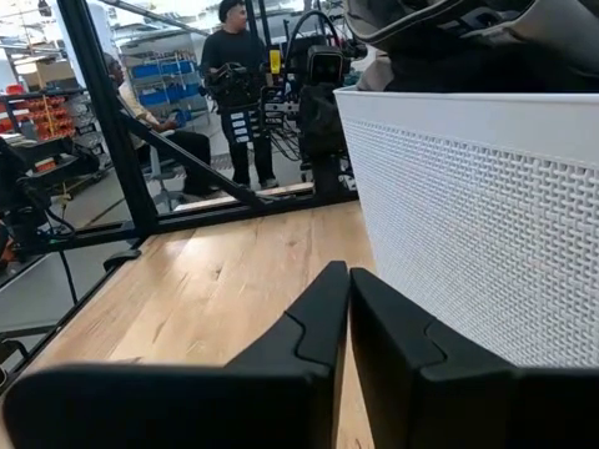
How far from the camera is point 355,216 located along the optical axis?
0.681 meters

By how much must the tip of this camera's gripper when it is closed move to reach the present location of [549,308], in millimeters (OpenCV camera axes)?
(101, 19, 71)

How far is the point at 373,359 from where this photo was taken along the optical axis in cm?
7.7

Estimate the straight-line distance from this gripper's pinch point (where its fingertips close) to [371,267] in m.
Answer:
0.414

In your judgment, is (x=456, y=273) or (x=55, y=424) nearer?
(x=55, y=424)

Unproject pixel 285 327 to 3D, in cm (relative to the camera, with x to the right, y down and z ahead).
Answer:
(-0.2, 1.8, 7.0)

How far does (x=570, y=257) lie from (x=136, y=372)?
176 mm

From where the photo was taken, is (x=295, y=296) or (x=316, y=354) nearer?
(x=316, y=354)

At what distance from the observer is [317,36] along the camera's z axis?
0.576m

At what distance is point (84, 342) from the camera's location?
470 millimetres

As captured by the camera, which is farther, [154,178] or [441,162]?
[154,178]

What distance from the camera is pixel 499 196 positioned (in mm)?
187

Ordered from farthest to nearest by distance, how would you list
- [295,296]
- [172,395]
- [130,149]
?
[130,149] > [295,296] > [172,395]

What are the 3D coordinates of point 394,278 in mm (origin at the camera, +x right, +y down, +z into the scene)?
(79, 45, 334)

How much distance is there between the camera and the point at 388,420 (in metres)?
0.069

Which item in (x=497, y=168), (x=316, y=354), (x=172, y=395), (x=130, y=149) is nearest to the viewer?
(x=172, y=395)

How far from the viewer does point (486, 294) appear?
0.222 m

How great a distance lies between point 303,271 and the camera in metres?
0.536

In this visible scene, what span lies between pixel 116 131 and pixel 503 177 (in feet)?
2.369

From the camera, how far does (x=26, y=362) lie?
0.454 metres

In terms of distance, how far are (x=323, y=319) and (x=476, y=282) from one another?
183 millimetres

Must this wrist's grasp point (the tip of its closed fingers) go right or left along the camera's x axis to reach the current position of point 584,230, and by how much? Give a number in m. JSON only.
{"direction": "right", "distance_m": 0.096}

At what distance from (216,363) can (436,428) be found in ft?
1.220

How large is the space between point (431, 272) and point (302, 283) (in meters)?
0.252

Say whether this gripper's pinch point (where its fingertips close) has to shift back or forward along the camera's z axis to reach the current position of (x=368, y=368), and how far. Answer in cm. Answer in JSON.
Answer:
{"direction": "back", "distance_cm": 2.9}

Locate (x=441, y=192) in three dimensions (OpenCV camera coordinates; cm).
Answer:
(8.2, -1.8, 23.2)

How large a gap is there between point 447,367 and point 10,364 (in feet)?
1.719
